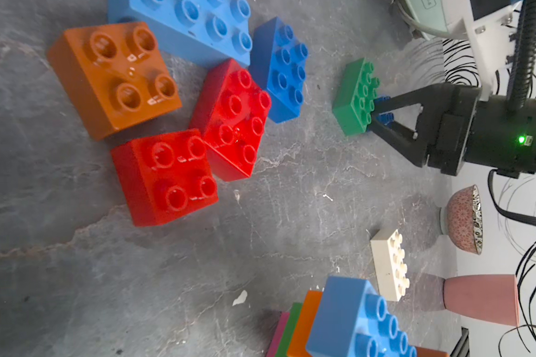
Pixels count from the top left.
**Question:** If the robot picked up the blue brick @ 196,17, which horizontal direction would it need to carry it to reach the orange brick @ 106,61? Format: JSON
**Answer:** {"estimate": "left"}

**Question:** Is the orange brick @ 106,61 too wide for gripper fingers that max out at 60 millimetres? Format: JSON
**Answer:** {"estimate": false}

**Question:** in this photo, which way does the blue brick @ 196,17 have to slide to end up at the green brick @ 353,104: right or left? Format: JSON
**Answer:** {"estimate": "right"}

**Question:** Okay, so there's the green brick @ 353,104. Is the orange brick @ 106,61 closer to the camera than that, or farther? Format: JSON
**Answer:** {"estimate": "closer"}

